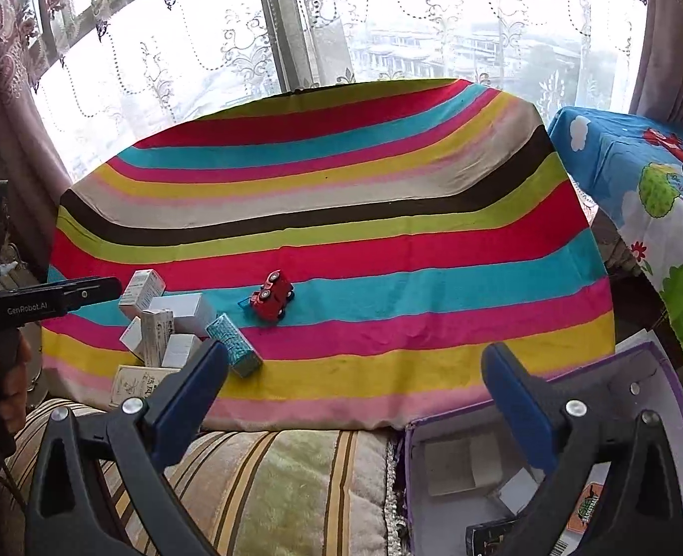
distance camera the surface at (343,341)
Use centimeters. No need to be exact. 31 centimeters.
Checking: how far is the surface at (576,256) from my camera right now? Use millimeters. 290 millimeters.
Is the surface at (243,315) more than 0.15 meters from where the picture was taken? Yep.
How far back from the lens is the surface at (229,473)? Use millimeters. 178 millimeters.
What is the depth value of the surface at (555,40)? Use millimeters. 401 millimeters.
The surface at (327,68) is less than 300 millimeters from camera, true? Nope.
